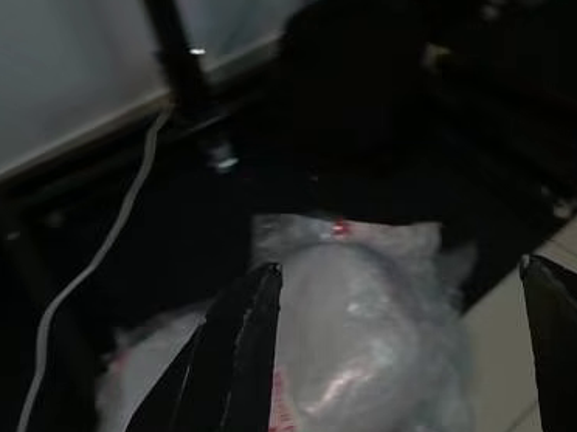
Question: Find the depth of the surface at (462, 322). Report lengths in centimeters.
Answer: Roughly 92.9 cm

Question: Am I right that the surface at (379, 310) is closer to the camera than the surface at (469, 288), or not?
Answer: Yep

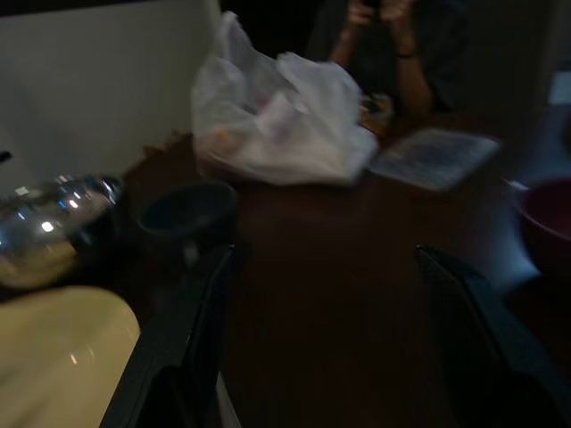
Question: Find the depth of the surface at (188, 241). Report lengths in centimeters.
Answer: Roughly 29.5 cm

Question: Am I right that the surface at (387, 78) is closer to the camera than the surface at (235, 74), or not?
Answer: Nope

